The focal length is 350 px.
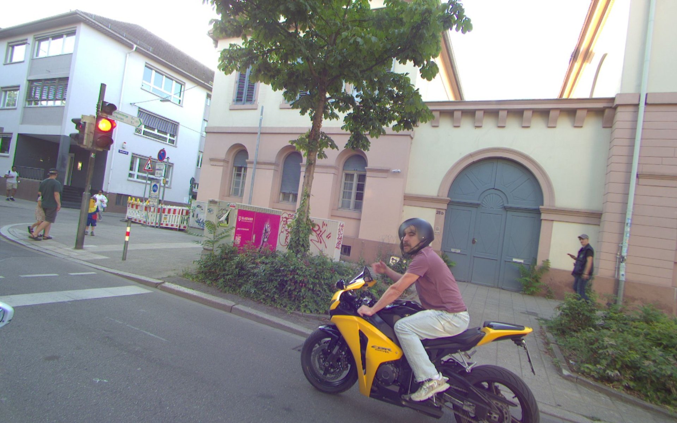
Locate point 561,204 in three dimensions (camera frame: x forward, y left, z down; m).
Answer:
(9.95, -6.34, -0.46)

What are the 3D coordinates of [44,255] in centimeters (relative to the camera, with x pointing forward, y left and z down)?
(747, 635, 70)

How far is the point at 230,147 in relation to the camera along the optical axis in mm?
14860

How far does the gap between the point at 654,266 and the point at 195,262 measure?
1135cm

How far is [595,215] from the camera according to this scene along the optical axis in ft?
31.2

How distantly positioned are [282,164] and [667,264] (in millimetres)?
12147

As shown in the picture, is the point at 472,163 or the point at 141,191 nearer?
the point at 472,163

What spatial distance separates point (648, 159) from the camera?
8.85 metres

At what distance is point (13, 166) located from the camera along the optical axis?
2241cm

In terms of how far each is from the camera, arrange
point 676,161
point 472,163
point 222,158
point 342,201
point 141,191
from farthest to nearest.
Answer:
point 141,191, point 222,158, point 342,201, point 472,163, point 676,161

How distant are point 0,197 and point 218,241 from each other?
75.9 feet

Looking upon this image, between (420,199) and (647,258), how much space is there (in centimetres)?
601

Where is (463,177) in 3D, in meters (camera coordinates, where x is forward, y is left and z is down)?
(11.34, -4.03, -1.37)

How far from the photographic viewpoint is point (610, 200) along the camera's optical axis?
9.14 meters

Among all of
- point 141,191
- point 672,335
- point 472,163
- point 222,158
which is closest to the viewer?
point 672,335

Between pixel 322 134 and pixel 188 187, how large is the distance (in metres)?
24.4

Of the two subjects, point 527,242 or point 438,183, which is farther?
point 438,183

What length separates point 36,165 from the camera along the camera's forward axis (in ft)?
76.9

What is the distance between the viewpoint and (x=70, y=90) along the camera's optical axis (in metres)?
20.2

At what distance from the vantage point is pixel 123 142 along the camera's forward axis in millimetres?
23099

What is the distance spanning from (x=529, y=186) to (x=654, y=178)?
110 inches

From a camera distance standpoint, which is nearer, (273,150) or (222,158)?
(273,150)

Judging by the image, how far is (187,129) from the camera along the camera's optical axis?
27.3 meters
